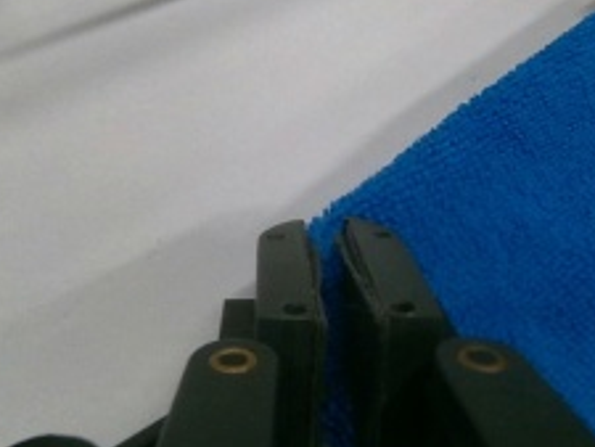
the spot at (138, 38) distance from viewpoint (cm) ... 13.5
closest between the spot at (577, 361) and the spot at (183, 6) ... spot at (577, 361)
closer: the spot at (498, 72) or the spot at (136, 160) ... spot at (136, 160)
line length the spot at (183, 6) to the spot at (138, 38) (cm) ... 1.6
